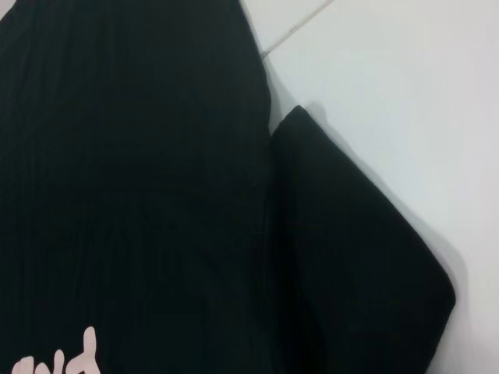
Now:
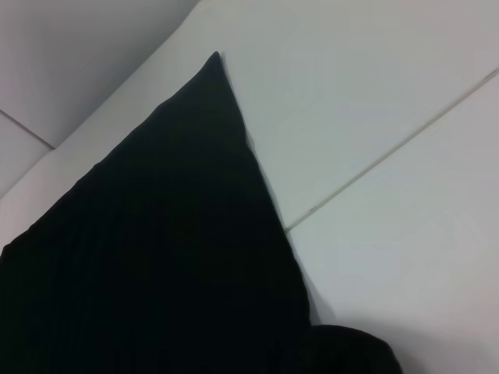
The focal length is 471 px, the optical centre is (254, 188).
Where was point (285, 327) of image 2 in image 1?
[265, 157]
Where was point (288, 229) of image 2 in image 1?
[266, 53]
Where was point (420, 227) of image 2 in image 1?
[410, 48]
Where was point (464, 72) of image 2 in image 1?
out of view
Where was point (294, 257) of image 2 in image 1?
[272, 85]
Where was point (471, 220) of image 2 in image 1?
[465, 39]
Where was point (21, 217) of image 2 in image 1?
out of view
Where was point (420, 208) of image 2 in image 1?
[411, 26]
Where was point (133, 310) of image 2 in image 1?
[105, 142]
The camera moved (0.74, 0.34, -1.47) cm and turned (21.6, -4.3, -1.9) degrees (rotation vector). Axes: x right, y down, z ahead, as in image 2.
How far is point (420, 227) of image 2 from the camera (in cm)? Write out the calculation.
Match in image 1: (410, 48)
Lens distortion: small
With the camera's turn undone = (410, 48) rotated by (-21.6, 4.3, 1.9) degrees = (446, 234)
Disparity in x = 446 - 420 = 26 px
Pixels from centre = 446 - 254 = 192 px
Depth = (focal length * move right - pixels from centre * move ahead) / disparity = (471 * 0.74 - 192 * (-1.47)) / 26 = (348.54 - (-282.24)) / 26 = 630.78 / 26 = 24.3 cm
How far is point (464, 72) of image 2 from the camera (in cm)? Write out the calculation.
Match in image 1: out of view, so can't triangulate
Depth by eye ~ 29.4 cm
